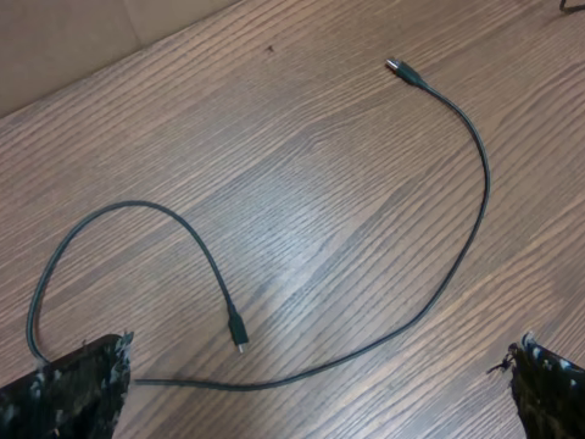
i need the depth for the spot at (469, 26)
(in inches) Around 17.1 inches.
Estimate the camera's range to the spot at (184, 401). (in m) Around 0.335 meters.
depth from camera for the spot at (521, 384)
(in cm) Around 8.8 centimeters.
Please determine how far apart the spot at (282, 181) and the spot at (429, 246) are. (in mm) Around 156 millimeters.
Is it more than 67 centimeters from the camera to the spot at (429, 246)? Nope.
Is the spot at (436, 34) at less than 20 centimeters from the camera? Nope.
